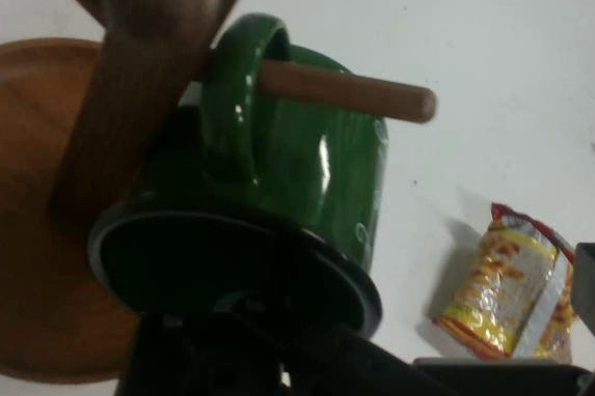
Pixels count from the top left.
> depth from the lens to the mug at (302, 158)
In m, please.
From the viewpoint of this photo, the mug at (302, 158) is 0.182 metres away.
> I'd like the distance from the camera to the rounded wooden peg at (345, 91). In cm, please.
The depth of the rounded wooden peg at (345, 91) is 15.8 centimetres.
